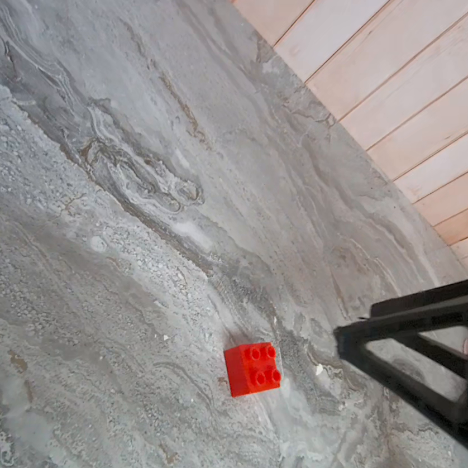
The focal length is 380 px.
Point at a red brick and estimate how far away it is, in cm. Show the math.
Location: (253, 369)
Endpoints: (227, 373), (276, 363)
Size in pixels = √((276 - 227)² + (373 - 363)²) = 50 px
True size ≈ 3.6 cm
Distance from the camera = focal length × true size / size in pixels = 380 × 3.6 / 50 = 27.4 cm
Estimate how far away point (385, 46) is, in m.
0.46
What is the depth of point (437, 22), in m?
0.44
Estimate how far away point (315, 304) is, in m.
0.36
